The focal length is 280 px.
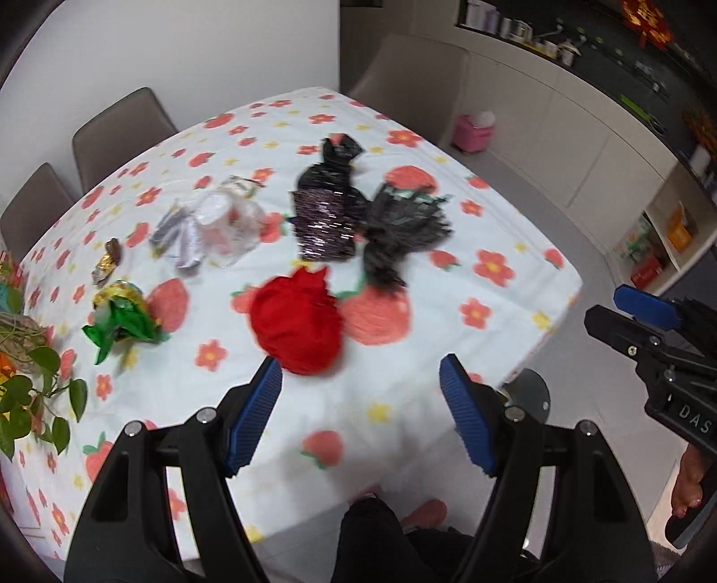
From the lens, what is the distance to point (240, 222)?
280mm

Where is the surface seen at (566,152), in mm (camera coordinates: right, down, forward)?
(1331, -888, 1229)

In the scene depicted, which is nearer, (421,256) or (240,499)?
(240,499)

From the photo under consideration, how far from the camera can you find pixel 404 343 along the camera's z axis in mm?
255

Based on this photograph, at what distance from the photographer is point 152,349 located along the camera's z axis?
238 mm

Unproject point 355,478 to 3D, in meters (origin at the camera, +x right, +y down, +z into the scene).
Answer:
(-0.004, 0.156, 0.191)

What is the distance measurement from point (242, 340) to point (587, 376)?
1.43 metres

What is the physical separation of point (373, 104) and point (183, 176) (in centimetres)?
90.7

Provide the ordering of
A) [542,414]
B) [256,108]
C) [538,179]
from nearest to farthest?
[256,108], [542,414], [538,179]

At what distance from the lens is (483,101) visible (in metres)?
1.52

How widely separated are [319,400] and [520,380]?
2.647 ft

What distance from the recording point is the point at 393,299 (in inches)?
10.98

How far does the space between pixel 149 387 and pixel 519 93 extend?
7.147 ft

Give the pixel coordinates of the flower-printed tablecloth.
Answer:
(446,347)

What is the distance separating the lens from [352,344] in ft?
0.83

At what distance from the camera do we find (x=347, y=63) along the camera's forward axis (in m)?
0.98

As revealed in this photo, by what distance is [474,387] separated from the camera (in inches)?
3.48

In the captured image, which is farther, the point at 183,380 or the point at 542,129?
the point at 542,129

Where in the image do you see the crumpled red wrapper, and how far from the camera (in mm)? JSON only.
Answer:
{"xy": [297, 329], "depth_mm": 183}
